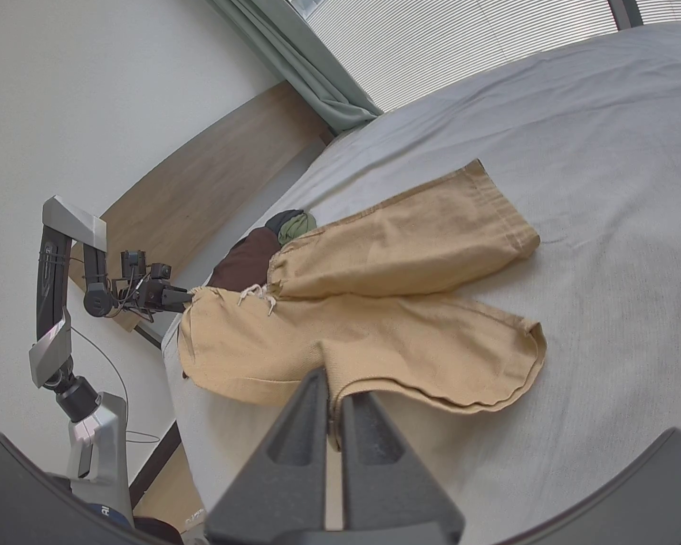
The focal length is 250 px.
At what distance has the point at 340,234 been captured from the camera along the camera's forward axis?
44.7 centimetres

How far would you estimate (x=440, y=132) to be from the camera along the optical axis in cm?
54.4

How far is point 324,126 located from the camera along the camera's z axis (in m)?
1.328

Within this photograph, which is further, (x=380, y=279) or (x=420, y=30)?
(x=420, y=30)

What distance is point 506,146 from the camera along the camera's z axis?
1.132ft

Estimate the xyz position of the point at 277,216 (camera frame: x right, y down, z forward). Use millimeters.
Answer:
(-188, -165, 708)

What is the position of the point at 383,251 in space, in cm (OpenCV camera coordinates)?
(6.1, -3.0, 34.7)

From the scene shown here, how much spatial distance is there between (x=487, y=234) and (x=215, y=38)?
1.628 metres

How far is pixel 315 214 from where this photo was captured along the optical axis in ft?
2.224

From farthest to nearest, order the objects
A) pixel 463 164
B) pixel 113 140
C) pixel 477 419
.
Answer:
pixel 113 140, pixel 463 164, pixel 477 419

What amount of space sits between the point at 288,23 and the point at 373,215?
123.3cm

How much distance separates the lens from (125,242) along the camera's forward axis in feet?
2.469

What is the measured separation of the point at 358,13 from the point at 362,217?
1.139 meters

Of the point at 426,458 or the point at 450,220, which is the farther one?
the point at 450,220

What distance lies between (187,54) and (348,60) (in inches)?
33.63

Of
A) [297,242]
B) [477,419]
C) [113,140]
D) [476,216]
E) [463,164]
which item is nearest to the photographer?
[477,419]

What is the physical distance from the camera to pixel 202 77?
0.896 metres

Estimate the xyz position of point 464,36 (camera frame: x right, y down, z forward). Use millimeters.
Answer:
(552, -984, 699)

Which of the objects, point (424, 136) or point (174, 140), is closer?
point (424, 136)

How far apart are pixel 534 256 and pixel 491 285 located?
0.055 m

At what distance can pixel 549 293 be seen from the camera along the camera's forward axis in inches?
7.18

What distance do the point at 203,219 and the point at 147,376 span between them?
74.5 centimetres

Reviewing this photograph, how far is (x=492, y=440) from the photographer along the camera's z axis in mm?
147
